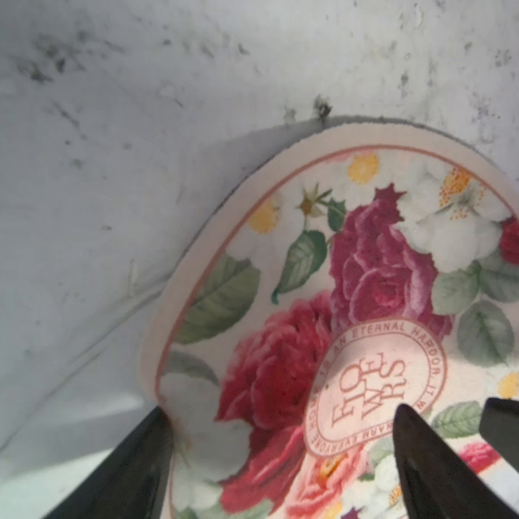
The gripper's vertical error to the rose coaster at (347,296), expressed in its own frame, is 2.8 cm up.
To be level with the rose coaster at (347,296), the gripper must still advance 2.6 cm.
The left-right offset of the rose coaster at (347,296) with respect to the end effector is 2.1 cm right.
